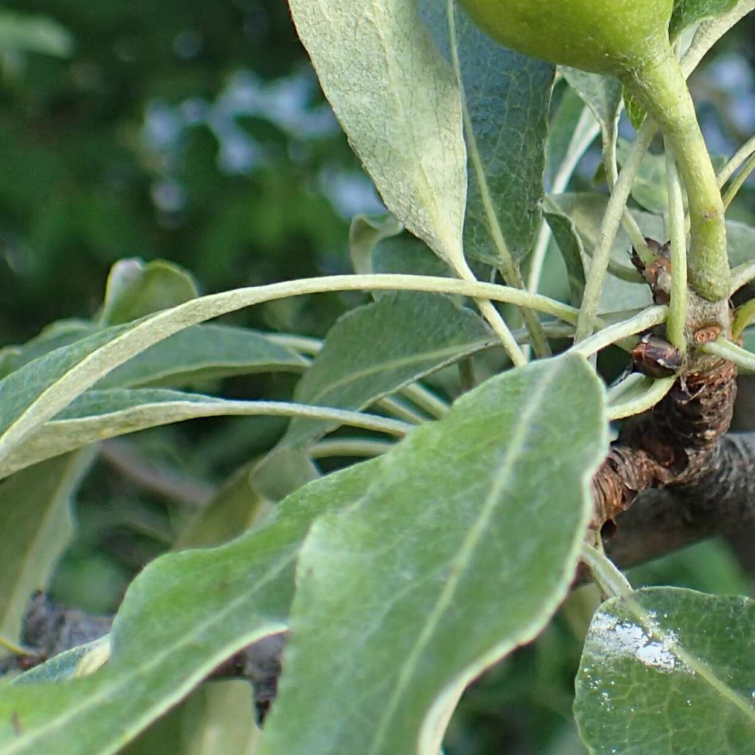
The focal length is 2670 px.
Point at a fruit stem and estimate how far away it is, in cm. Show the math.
Location: (689, 169)
Endpoints: (658, 50), (723, 305)
Span in pixels = √((723 − 658)² + (305 − 50)²) = 263 px
Physical span ≈ 2.5 cm
Distance = focal length × physical span ÷ span in pixels = 2670 × 2.5 ÷ 263 = 25.4 cm
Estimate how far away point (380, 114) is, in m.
0.257
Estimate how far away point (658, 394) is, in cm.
25.5
